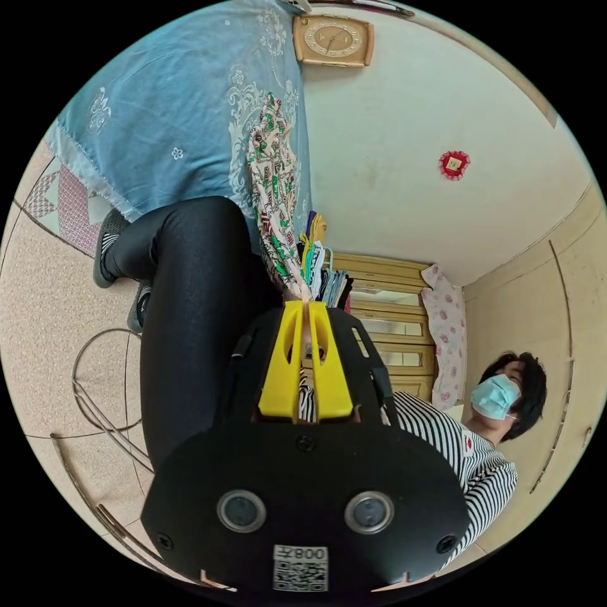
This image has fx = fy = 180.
### Give me the range from the camera to point [441, 344].
(a) 6.84m
(b) 1.79m
(c) 0.91m
(d) 3.50m
b

### Give me the range from the camera to point [389, 361].
(a) 1.24m
(b) 1.94m
(c) 3.03m
(d) 0.80m
b

### Would point [434, 217] be more than 0.6m from the camera in this shot?
(a) Yes
(b) No
a

### Give me the depth of point [437, 235].
(a) 6.95m
(b) 0.77m
(c) 1.60m
(d) 3.34m
c

